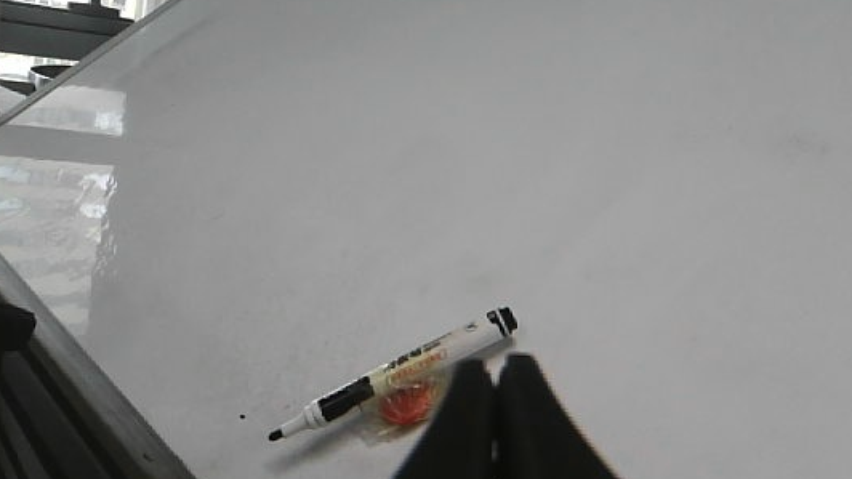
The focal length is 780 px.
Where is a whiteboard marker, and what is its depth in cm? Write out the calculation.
Location: (497, 324)
Edges: (269, 438), (512, 316)
Span in the image = √((512 − 269)² + (438 − 316)²) = 272 px
True span ≈ 14.6 cm
Distance = focal length × true span / span in the image = 780 × 14.6 / 272 = 41.9 cm
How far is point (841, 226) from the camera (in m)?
0.397
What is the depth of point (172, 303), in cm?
54.7
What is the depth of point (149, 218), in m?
0.640
